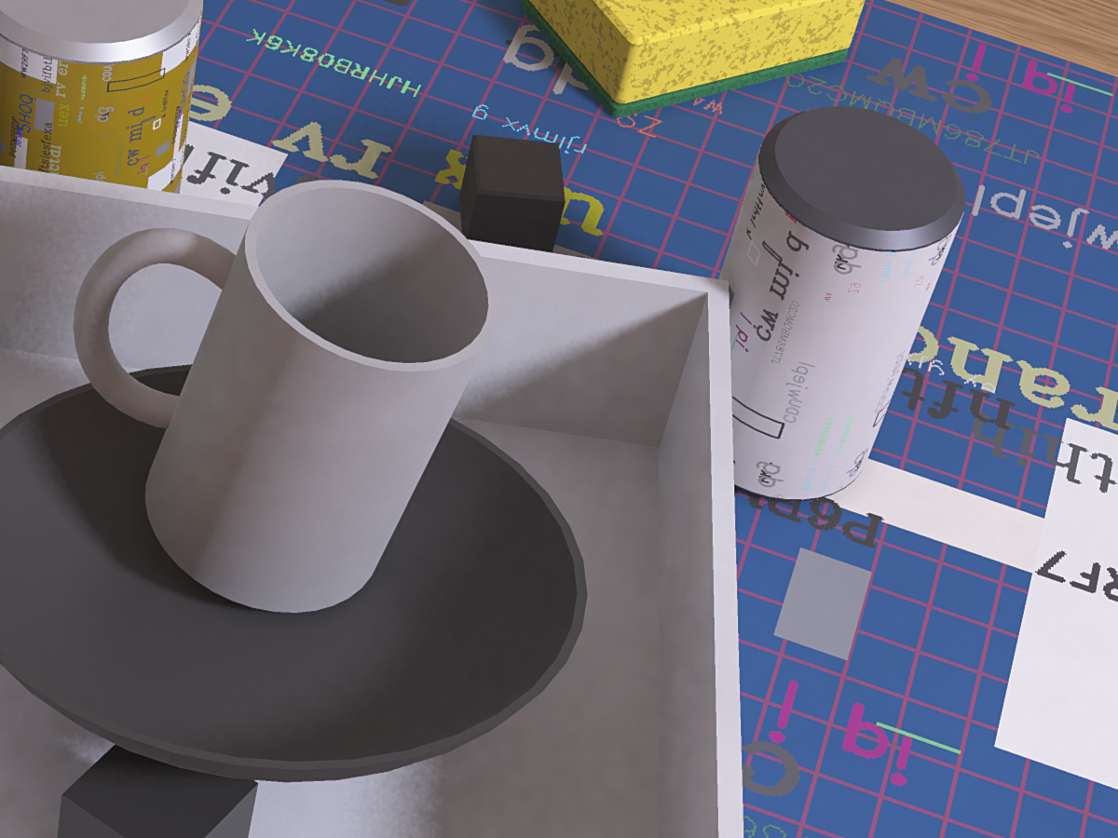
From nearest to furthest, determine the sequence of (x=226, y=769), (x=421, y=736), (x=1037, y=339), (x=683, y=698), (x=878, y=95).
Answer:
(x=226, y=769)
(x=421, y=736)
(x=683, y=698)
(x=1037, y=339)
(x=878, y=95)

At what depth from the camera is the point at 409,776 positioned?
2.708 feet

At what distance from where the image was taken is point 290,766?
2.354ft

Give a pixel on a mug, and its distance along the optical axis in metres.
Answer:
(291, 408), 0.753 metres

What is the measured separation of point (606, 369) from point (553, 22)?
213mm

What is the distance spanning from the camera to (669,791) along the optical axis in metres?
0.82

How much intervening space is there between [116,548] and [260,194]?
0.679 ft

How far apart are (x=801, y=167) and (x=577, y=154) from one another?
19.0cm

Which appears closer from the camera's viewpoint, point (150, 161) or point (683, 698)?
point (683, 698)

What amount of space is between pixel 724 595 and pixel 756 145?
0.31m

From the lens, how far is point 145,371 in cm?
84.8

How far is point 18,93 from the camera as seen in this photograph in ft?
2.87

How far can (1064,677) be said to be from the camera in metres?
0.91

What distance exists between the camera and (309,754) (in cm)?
76.6

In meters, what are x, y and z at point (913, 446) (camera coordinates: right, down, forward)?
(0.122, 0.009, 0.967)

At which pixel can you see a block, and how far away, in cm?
(512, 193), 97.2 cm

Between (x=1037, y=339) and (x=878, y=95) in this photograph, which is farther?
(x=878, y=95)

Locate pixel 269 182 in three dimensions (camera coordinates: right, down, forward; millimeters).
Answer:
(-102, -84, 999)

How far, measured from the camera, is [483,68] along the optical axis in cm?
106.6
